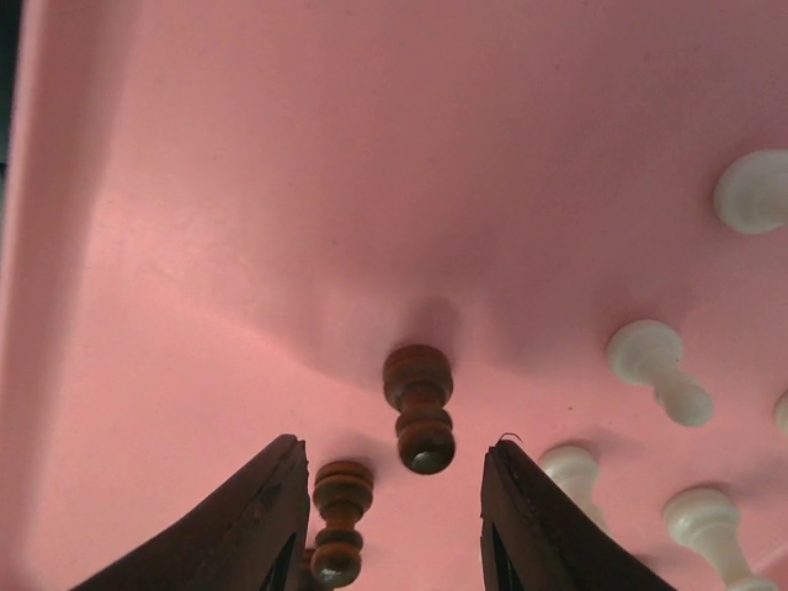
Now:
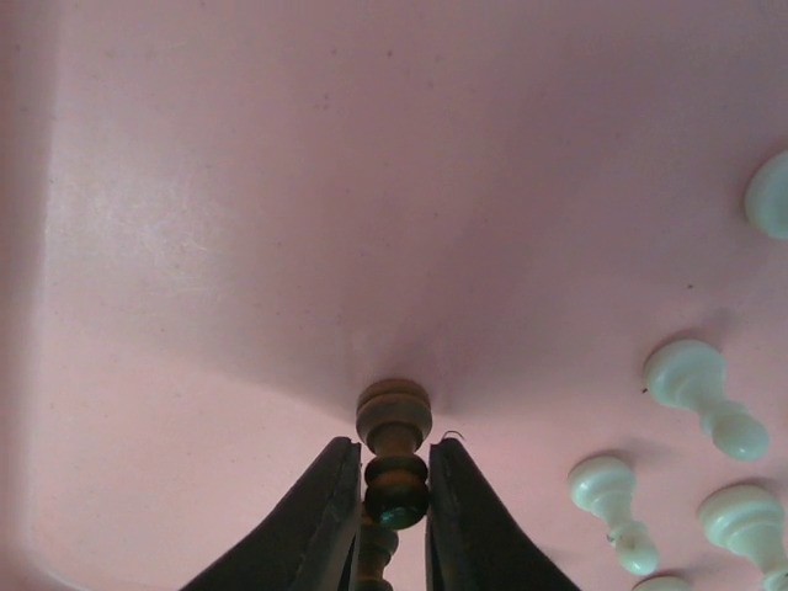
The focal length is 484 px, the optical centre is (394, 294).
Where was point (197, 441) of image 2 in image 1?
[175, 494]
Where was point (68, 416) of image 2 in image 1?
[73, 469]
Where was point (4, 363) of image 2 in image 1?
[28, 430]
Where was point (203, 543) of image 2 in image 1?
hidden
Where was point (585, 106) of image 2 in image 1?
[480, 284]
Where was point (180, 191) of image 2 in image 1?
[175, 320]
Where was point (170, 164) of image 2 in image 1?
[168, 302]
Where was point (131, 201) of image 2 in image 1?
[137, 324]
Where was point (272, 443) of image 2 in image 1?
hidden
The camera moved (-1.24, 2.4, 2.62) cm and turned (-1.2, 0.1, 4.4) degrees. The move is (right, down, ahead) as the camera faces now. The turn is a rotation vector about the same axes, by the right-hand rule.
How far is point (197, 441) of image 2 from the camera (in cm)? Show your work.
Match in image 1: (175, 494)
Lens distortion: small
Corrected for the turn = (175, 494) rotated by (1.2, -0.1, -4.4) degrees = (191, 498)
Parallax in y = 498 - 441 = 57 px
Pixels from centre = 498 - 294 = 204 px
Depth = (focal length · move down - pixels from centre · move ahead) / parallax = (484 · 2.4 - 204 · 2.62) / 57 = (1161.6 - 534.48) / 57 = 627.12 / 57 = 11.0 cm
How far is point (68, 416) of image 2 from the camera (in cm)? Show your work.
Match in image 1: (73, 469)
Lens distortion: small
Corrected for the turn = (73, 469) rotated by (1.2, -0.1, -4.4) degrees = (88, 482)
Parallax in y = 482 - 416 = 66 px
Pixels from centre = 482 - 294 = 188 px
Depth = (focal length · move down - pixels from centre · move ahead) / parallax = (484 · 2.4 - 188 · 2.62) / 66 = (1161.6 - 492.56) / 66 = 669.04 / 66 = 10.1 cm
